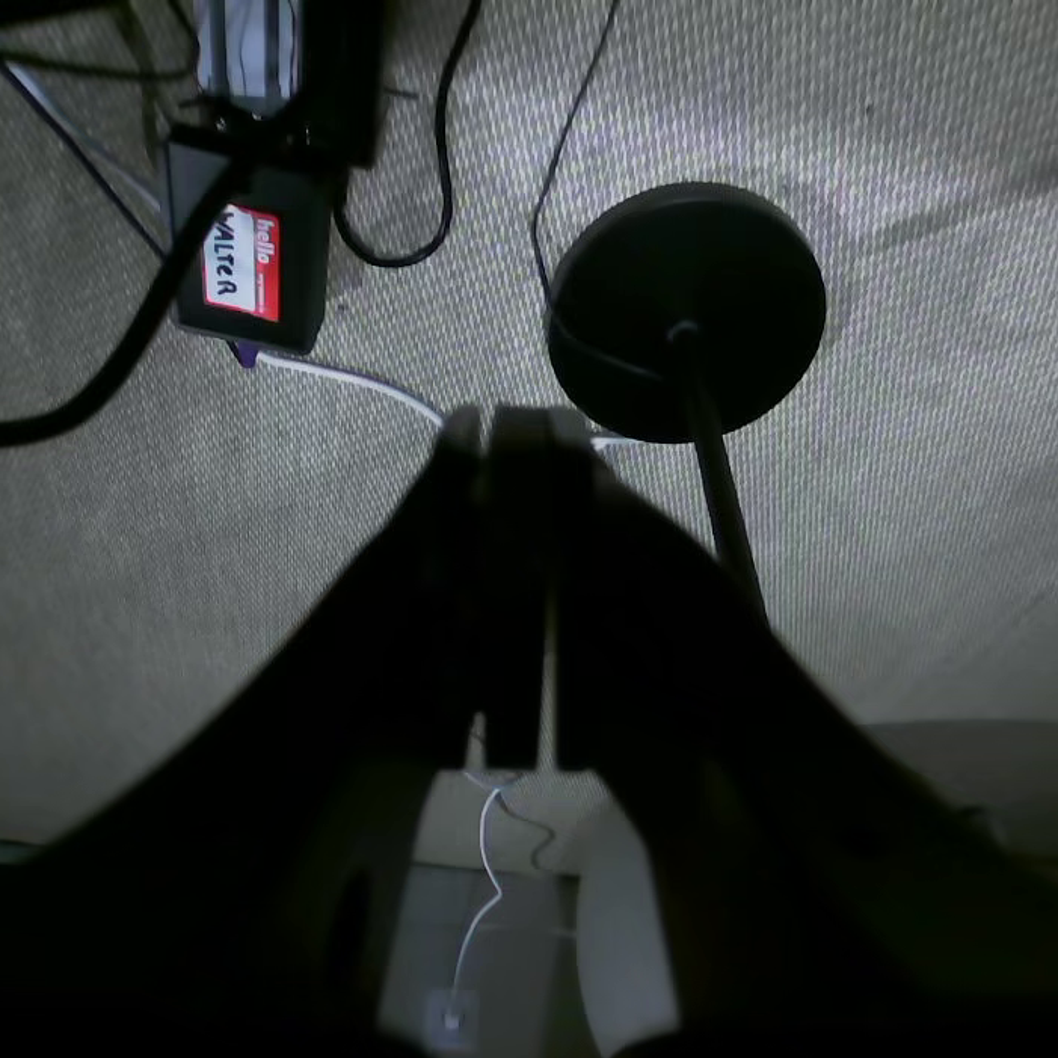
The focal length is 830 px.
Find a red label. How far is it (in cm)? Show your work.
Location: (249, 272)
Opposite edges: (240, 313), (243, 208)
Size in the image = √((243 - 240)² + (313 - 208)²) = 105 px
Actual size ≈ 6.9 cm
Distance = focal length · actual size / size in the image = 830 · 6.9 / 105 = 54.5 cm
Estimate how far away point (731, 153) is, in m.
0.557
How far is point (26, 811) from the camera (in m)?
1.295
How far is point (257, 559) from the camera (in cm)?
86.1
